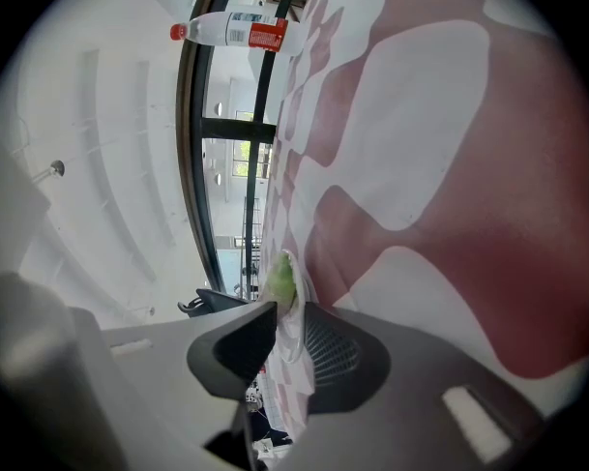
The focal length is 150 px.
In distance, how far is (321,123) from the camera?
0.115m

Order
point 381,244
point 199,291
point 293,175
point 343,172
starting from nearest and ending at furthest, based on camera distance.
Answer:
point 381,244
point 343,172
point 293,175
point 199,291

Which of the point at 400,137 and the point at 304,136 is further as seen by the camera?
the point at 304,136

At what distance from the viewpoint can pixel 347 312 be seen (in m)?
0.088

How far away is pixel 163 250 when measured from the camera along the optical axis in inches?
143.59

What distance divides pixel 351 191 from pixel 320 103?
0.353 feet

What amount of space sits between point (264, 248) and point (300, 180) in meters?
0.346

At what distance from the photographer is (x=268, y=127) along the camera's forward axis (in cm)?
39.9

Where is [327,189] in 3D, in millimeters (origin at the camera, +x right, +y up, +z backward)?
(26, 37, -111)

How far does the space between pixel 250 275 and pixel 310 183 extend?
87.3 cm

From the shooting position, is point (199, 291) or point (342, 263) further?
point (199, 291)

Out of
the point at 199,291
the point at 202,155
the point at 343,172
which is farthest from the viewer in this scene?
the point at 199,291

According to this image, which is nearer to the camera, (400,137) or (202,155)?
(400,137)

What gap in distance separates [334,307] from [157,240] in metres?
5.269

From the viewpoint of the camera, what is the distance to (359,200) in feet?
0.255

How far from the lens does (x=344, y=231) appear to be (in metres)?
0.091

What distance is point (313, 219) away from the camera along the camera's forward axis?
13.4 centimetres

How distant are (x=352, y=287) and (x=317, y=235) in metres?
0.057

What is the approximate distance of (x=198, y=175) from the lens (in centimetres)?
43.8

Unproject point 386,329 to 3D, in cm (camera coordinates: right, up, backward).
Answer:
(5.0, -5.1, -6.4)

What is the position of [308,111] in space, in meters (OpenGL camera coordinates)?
(0.016, 0.148, -0.144)

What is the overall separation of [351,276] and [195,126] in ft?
1.798

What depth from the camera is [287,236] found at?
0.218 m
